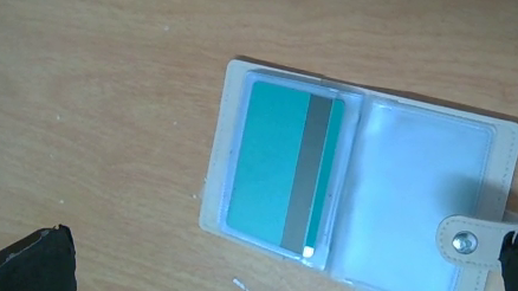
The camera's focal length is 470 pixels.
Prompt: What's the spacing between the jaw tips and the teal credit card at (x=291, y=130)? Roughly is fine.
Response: 16cm away.

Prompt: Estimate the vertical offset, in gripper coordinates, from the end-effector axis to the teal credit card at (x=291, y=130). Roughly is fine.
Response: Shift 6cm down.

